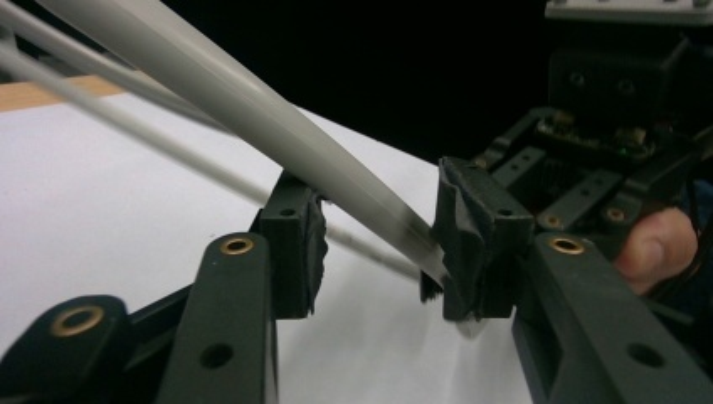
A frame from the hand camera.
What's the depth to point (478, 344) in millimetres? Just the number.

250

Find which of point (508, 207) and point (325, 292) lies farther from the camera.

point (325, 292)

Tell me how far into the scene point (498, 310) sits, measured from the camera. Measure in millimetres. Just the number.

91

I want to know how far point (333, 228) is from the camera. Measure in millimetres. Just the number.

283

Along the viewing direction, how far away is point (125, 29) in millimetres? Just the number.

70

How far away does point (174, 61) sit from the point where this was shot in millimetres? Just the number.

75

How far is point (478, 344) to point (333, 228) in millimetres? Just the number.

132

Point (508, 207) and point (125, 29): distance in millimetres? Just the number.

90

